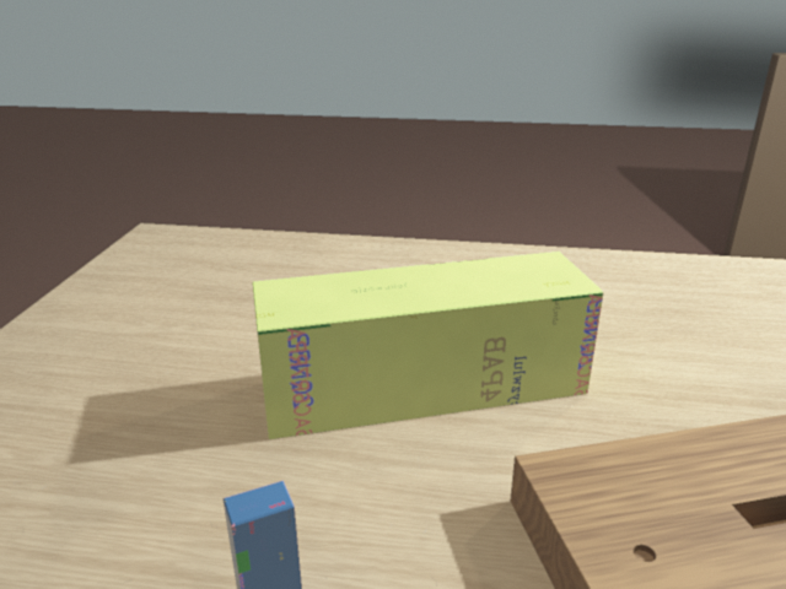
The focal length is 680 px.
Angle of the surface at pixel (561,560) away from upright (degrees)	0°
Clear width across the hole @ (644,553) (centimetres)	1.0 cm
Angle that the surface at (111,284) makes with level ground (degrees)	0°
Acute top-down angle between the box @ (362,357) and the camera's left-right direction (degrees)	13°
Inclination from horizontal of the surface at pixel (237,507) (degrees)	0°
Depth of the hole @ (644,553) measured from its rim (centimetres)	0.4 cm
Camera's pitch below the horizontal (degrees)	27°
